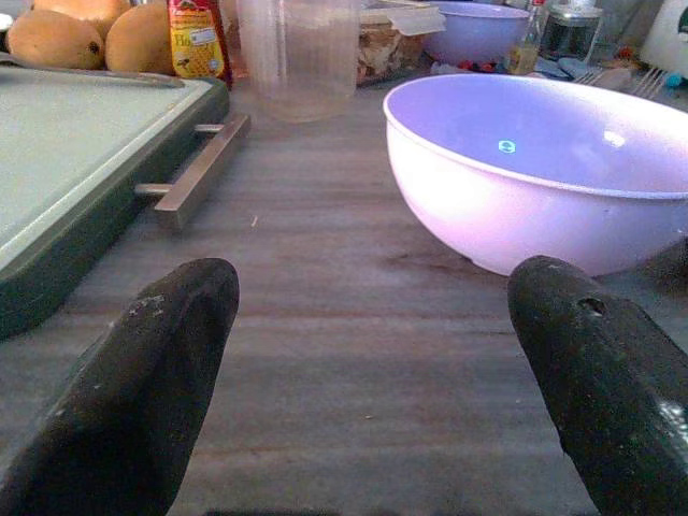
i need the depth for the point at (x=259, y=452)
In metres, please.
0.123 meters
What's the depth of the point at (x=435, y=501) in this frame in metres?
0.116 meters
For this photo, is the point at (x=209, y=109) or the point at (x=439, y=370) closer to the camera?
the point at (x=439, y=370)
Check which of the point at (x=272, y=382) and the point at (x=294, y=124) is farther from the camera.
the point at (x=294, y=124)
